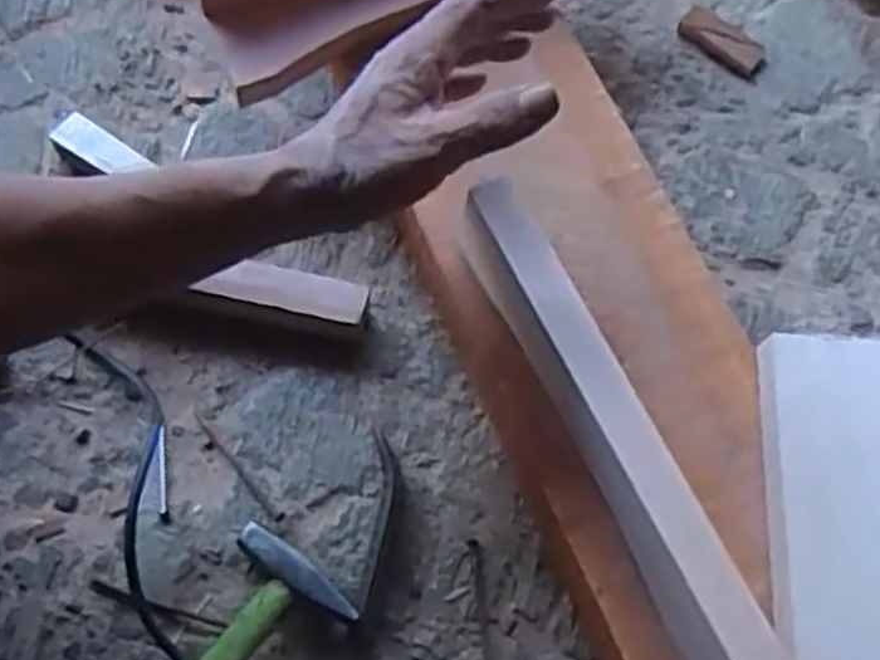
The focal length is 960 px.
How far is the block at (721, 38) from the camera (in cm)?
71.6
